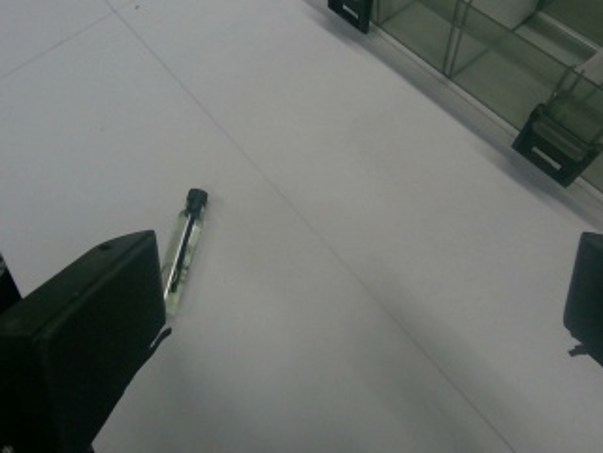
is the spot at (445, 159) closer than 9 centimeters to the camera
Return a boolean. false
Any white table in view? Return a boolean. true
